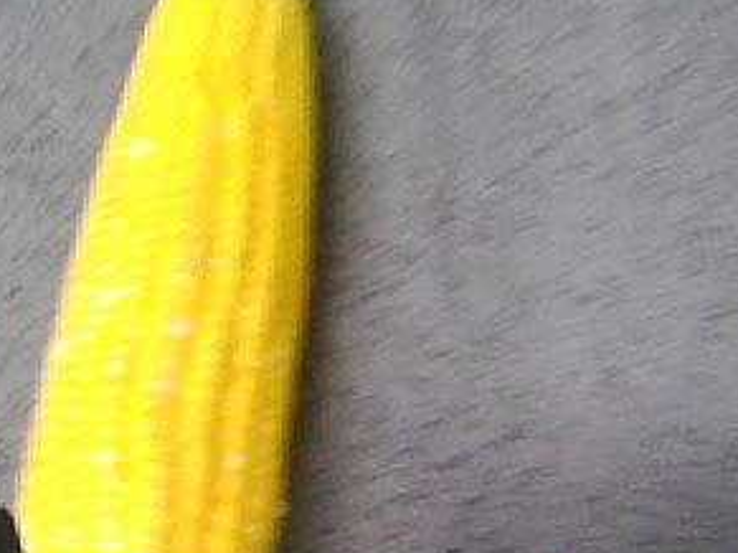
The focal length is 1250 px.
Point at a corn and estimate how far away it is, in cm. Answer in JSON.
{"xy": [155, 460], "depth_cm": 23.4}
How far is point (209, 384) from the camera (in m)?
0.244
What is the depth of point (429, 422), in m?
0.284
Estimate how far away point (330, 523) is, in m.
0.275
